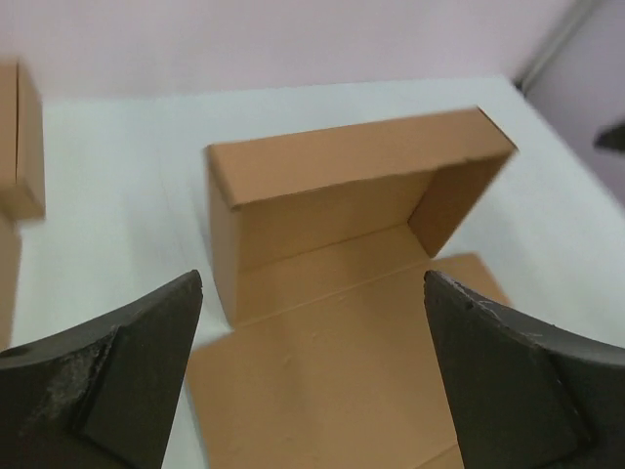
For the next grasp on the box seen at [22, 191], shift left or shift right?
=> Left.
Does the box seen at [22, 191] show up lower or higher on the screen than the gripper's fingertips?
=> Higher.
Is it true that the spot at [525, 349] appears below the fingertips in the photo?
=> Yes.
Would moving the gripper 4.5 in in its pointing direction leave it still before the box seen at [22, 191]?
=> Yes.
